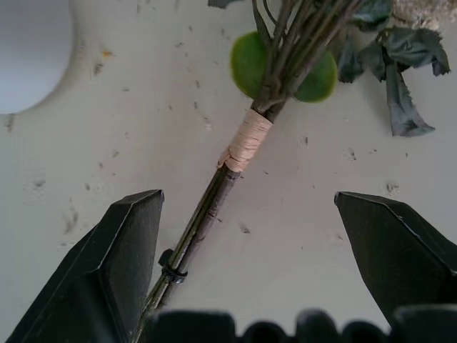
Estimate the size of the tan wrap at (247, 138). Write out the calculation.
Physical size ≈ 2.9 cm
Opposite edges: (230, 169), (261, 116)
Size in the image = √((261 − 230)² + (169 − 116)²) = 61 px
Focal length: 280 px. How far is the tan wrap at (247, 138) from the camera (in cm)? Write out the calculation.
Depth = focal length × physical size ÷ size in the image = 280 × 2.9 ÷ 61 = 13.3 cm
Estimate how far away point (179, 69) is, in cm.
15.1
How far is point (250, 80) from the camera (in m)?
0.137
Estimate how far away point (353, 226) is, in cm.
9.4
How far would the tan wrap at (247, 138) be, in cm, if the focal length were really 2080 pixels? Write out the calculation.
Depth = focal length × physical size ÷ size in the image = 2080 × 2.9 ÷ 61 = 98.9 cm
